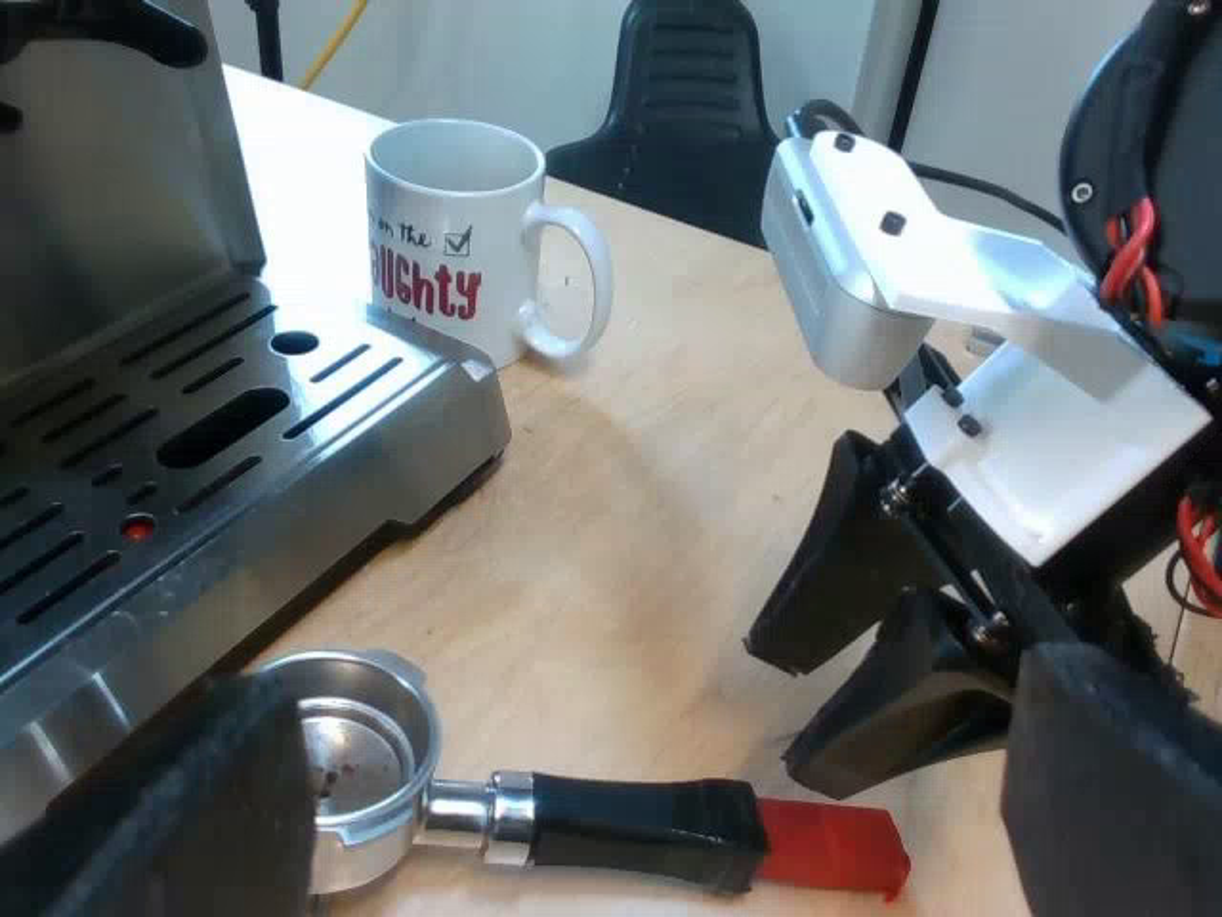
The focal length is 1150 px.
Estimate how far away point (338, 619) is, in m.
0.42
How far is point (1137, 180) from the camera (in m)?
0.22
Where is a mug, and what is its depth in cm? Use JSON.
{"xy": [461, 232], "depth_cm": 50.6}
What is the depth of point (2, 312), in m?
0.41
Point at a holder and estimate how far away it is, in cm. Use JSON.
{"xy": [363, 755], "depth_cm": 32.6}
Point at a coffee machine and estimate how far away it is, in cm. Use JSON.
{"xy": [172, 438], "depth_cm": 40.7}
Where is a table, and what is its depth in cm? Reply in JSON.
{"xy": [652, 497], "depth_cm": 49.9}
